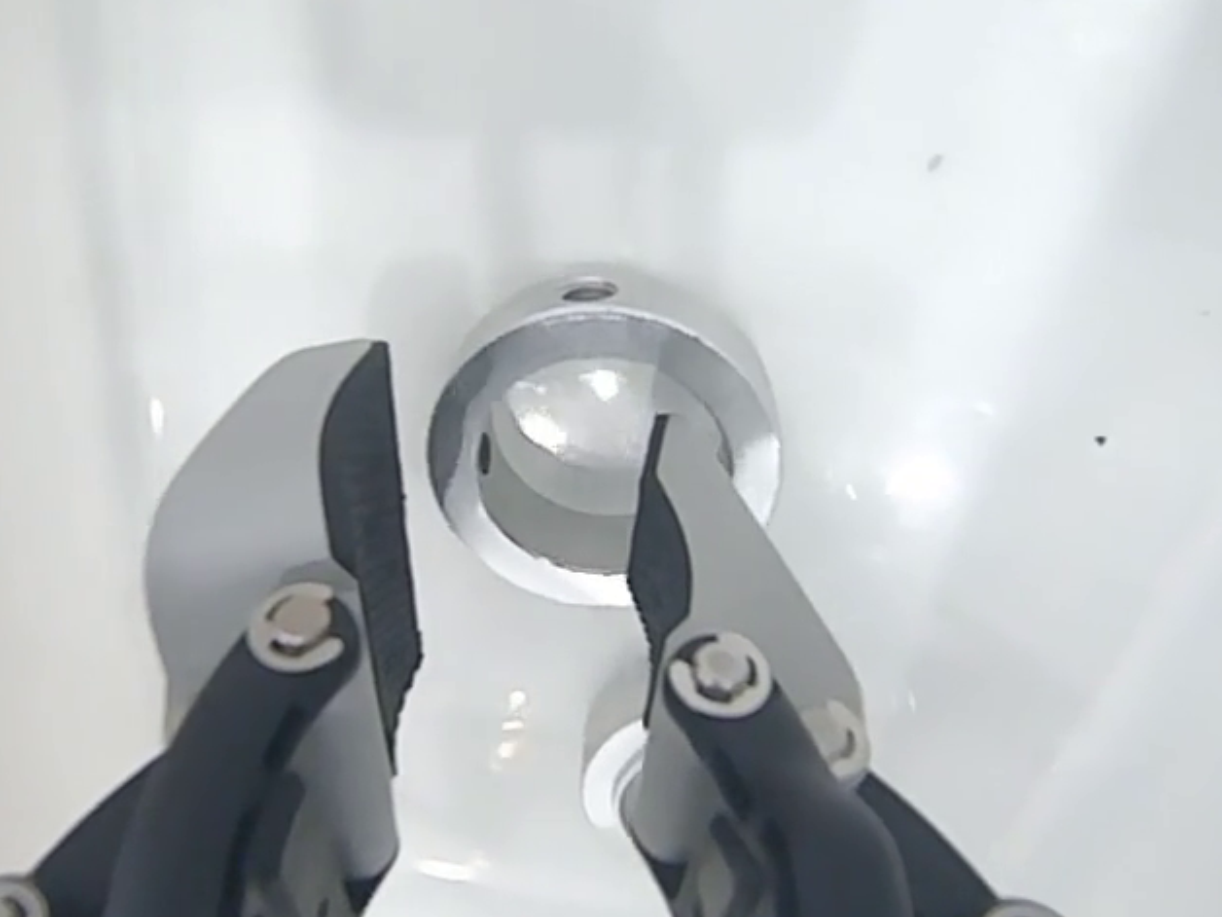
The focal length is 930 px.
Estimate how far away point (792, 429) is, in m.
0.141
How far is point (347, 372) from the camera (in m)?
0.117
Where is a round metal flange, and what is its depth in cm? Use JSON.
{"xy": [545, 413], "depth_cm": 14.4}
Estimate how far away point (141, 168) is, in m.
0.136
